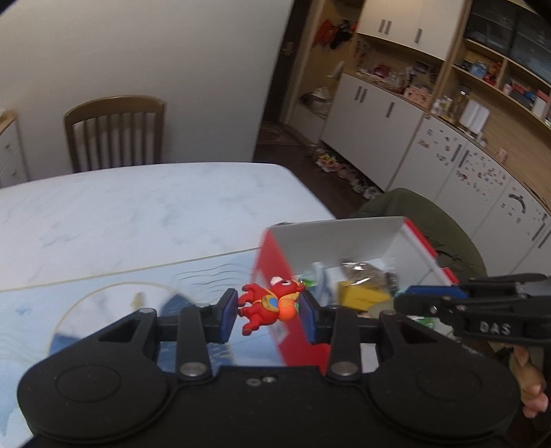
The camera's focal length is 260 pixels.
In this photo, does point (164, 313) lie less than 10 centimeters from the point the shot was taken from? Return a boolean. false
Work out how far point (174, 106) is from the camera's viewpoint. Give it in centimetres. The depth of point (174, 106) is 104.6 centimeters.
Which lies at a shorter distance from the camera: point (229, 312) or point (327, 74)? Checking point (229, 312) against point (327, 74), the one with less depth is point (229, 312).
Give the 3D distance separating point (229, 312) and point (57, 152). Give it in centimetres. The vector from point (229, 312) to point (57, 152) has a length of 129.9 centimeters.
If I'm looking through this camera, how far away is point (331, 96)? Give it in centimetres. The distance from the camera to point (331, 96) comes out to 244.8 centimeters.
